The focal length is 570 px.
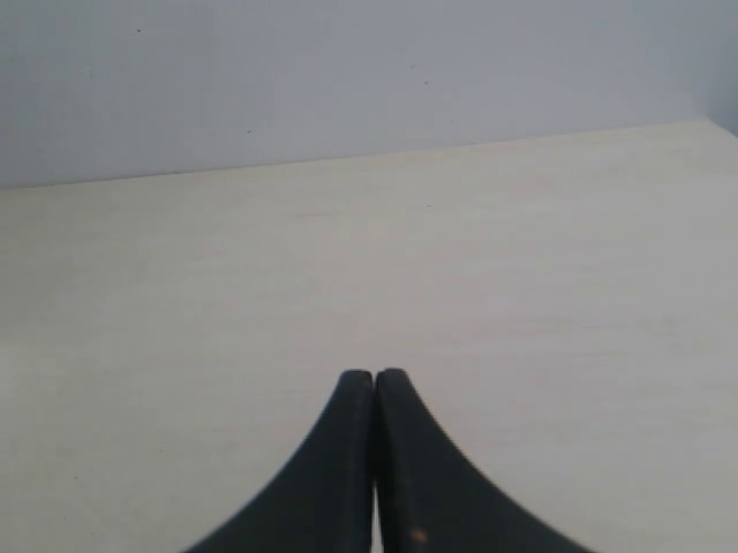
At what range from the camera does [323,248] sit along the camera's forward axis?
0.52 m

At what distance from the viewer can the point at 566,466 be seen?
312mm

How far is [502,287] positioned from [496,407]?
0.12 meters

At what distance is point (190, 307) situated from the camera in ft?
1.51

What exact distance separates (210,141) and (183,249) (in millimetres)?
194

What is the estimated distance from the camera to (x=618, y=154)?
63.8cm

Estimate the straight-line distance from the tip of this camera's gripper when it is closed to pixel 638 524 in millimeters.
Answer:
230

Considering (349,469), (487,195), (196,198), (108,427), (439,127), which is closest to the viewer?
(349,469)

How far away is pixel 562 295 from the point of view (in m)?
0.43

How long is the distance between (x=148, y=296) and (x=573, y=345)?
1.105 feet

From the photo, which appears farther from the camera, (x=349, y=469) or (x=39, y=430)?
(x=39, y=430)

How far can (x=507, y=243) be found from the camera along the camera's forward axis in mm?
501

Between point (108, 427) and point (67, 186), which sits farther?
point (67, 186)

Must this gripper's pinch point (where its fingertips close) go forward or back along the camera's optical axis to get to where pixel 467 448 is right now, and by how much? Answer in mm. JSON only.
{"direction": "forward", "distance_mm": 205}

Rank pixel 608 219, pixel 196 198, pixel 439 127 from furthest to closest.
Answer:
pixel 439 127 → pixel 196 198 → pixel 608 219

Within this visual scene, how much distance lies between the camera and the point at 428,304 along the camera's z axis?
1.438 ft

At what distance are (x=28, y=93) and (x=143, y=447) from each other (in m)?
0.49

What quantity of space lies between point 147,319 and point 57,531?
0.18m

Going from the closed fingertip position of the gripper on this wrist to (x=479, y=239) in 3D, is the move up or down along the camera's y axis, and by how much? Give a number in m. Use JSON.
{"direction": "up", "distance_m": 0.047}

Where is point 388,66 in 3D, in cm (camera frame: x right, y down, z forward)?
(2.3, -21.2, 64.1)

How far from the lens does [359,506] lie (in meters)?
0.07

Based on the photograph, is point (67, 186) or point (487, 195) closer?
point (487, 195)

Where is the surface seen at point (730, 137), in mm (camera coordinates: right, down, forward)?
(415, -133, 655)

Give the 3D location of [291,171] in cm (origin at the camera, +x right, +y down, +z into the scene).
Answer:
(-9.0, -9.8, 67.1)

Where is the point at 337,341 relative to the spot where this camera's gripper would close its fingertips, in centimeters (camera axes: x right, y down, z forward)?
(-2.3, 3.0, 29.0)

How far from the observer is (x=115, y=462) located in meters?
0.34

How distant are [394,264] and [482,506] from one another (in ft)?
1.38
